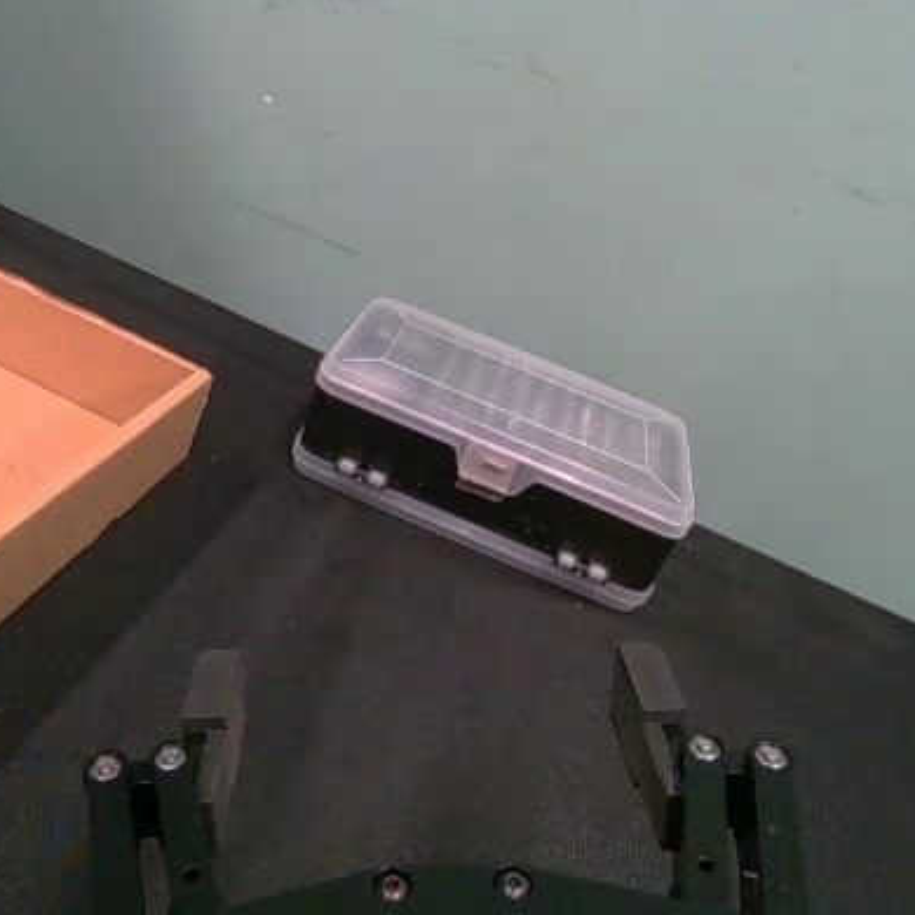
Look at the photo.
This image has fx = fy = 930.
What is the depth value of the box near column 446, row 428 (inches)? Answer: Roughly 13.9 inches from the viewpoint.
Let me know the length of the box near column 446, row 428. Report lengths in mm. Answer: close to 152 millimetres
